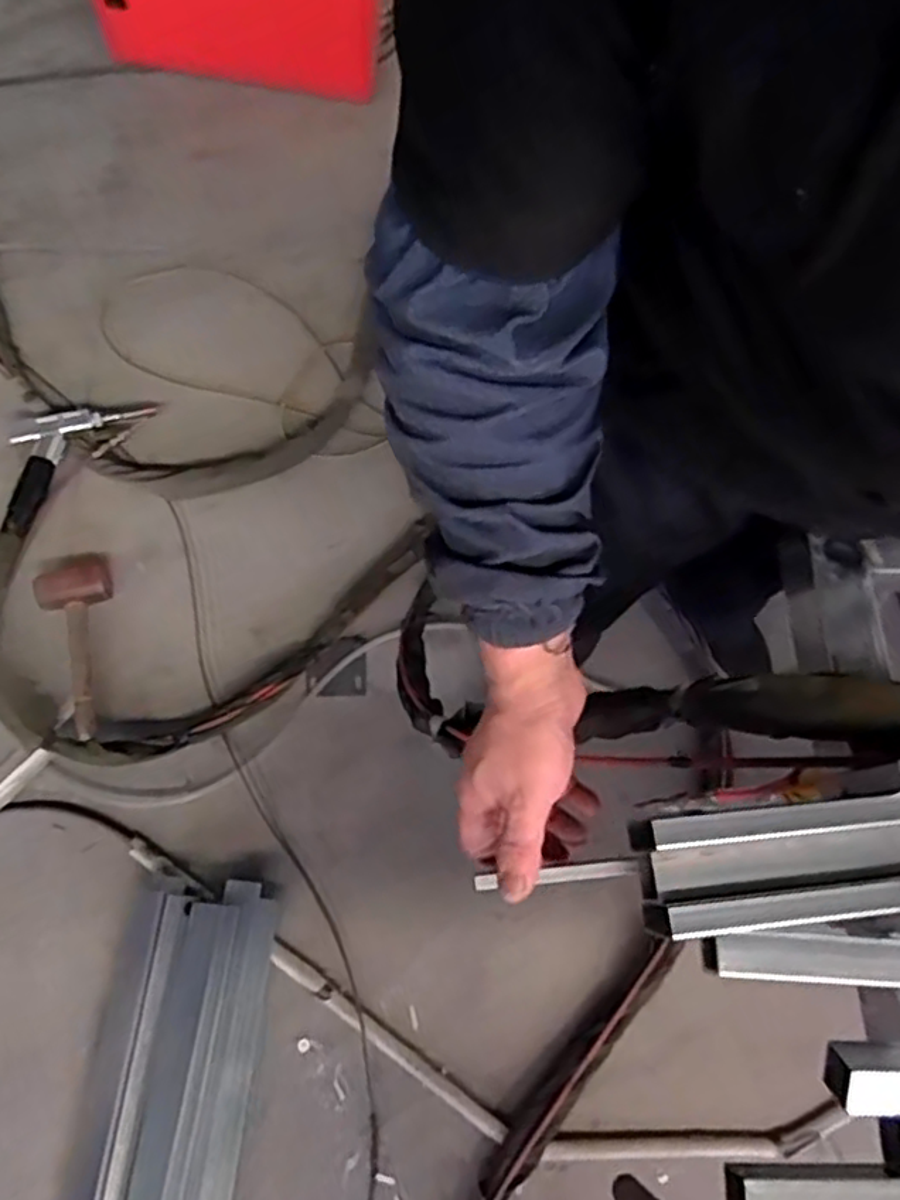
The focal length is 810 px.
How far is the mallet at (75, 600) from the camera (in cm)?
136.6
